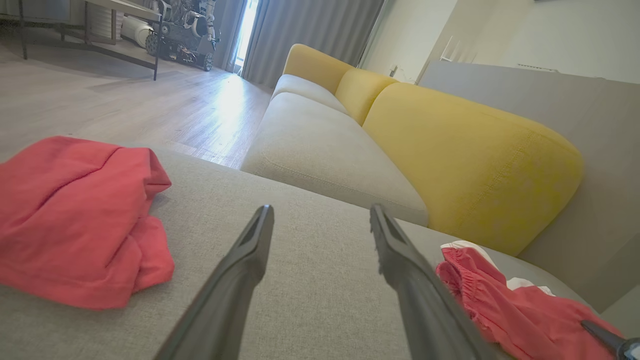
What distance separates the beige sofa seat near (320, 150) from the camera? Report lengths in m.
0.714 metres
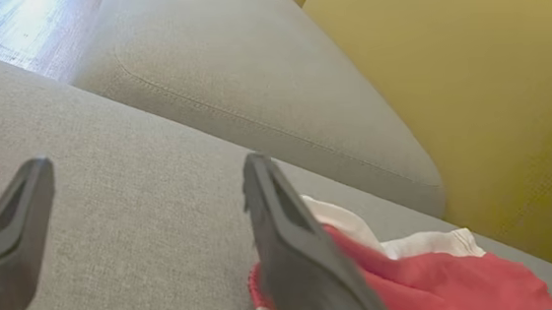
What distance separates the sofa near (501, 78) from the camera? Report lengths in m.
0.842 metres
